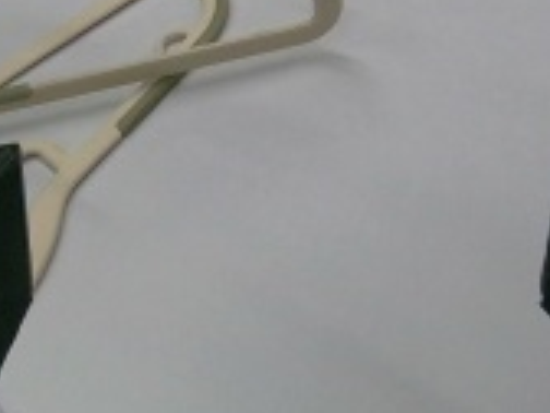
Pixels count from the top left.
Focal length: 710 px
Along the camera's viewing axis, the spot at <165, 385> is 211 mm out.
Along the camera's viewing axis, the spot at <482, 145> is 264 mm out.
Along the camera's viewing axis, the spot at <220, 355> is 216 mm out.
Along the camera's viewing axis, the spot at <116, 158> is 275 mm out.
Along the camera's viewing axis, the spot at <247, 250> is 241 mm out.
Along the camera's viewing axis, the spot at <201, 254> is 242 mm out.
